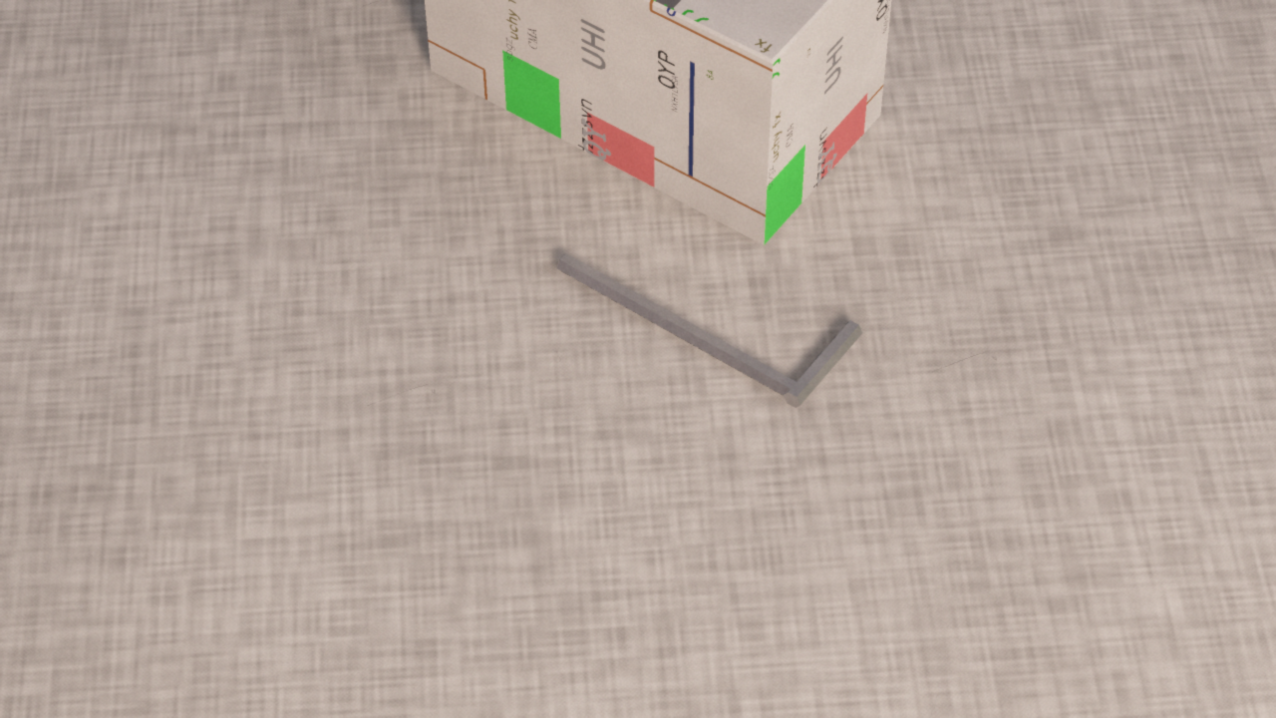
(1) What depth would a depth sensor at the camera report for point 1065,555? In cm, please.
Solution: 72.4 centimetres.
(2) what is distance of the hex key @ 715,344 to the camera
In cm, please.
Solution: Maybe 76.2 centimetres.
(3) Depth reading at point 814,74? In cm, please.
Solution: That's 76.1 centimetres.
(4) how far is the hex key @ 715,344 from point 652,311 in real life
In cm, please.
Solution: Around 2.1 centimetres.
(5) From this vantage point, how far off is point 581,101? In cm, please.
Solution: 79.7 centimetres, roughly.
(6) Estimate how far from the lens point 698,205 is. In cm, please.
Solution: Close to 79.7 centimetres.
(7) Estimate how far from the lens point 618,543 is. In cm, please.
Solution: Roughly 72.7 centimetres.
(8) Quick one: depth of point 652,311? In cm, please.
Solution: About 77.0 centimetres.
